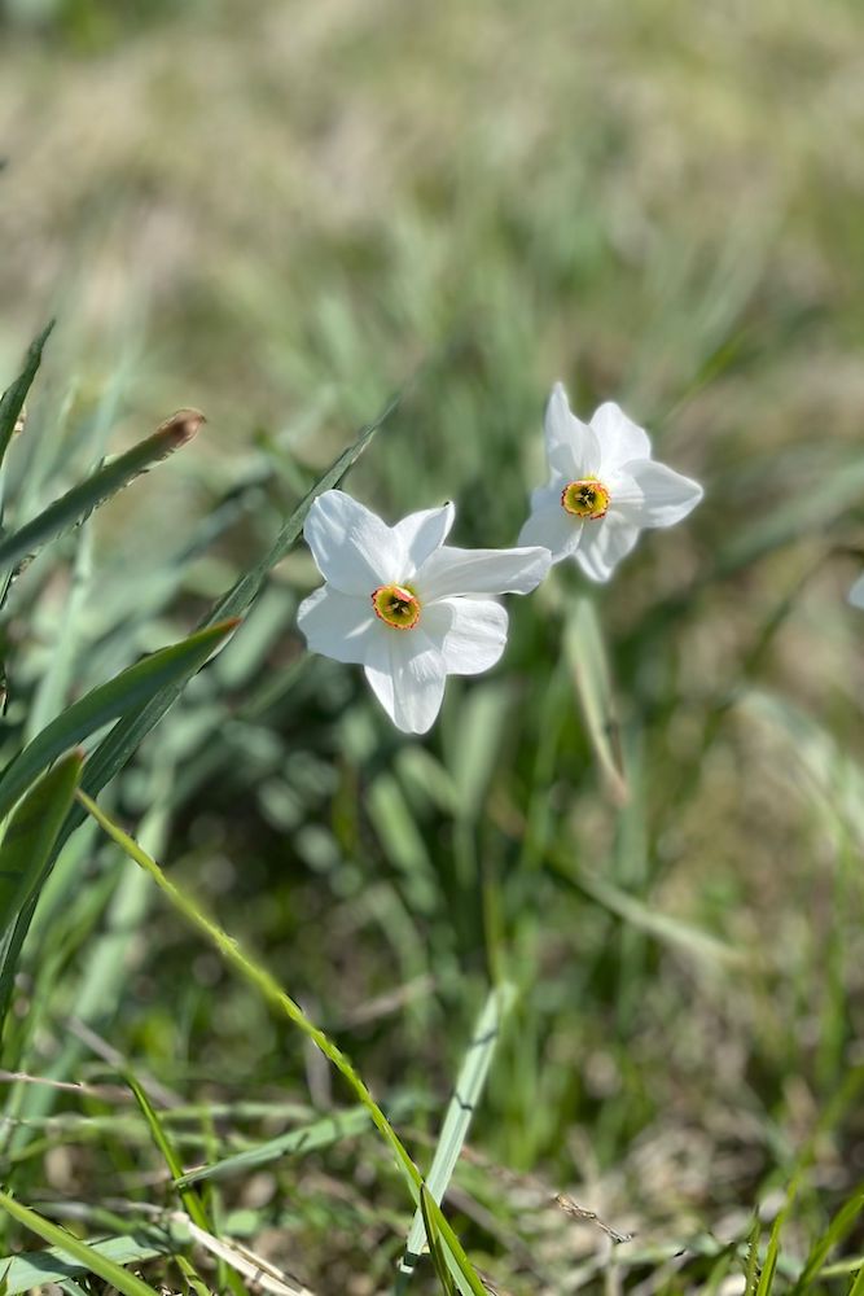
I'm wondering how far the white flower petal at [481, 572] is from the blade of grass in shadow at [223, 609].
5.8 cm

Longest side of the white flower petal at [481, 572] — how long?
3.0 cm

For this image, determine the depth of the blade of grass in shadow at [223, 609].
38.6 cm

What's the distance from my viewpoint to the white flower petal at [481, 572]?
38.4 cm

